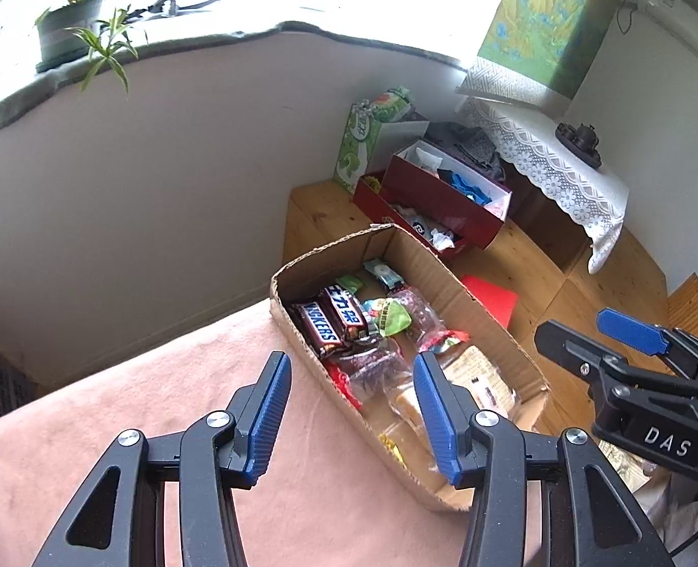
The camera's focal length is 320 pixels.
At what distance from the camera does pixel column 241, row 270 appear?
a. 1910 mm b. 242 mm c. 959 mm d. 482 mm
c

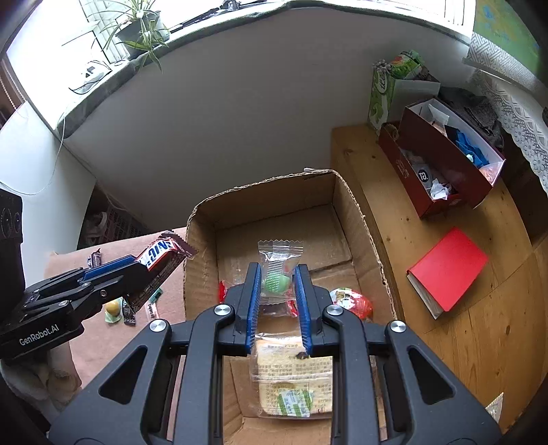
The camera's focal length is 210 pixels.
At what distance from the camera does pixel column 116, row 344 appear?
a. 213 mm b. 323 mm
a

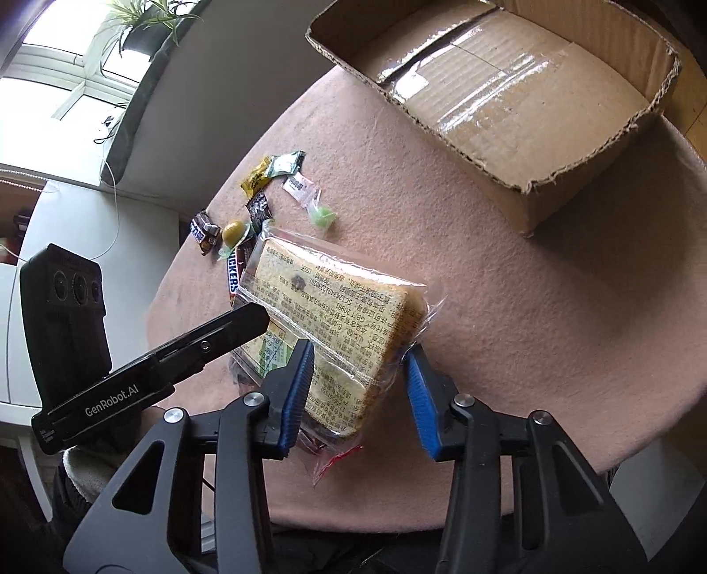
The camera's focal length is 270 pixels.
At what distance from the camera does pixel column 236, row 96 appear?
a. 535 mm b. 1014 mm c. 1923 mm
a

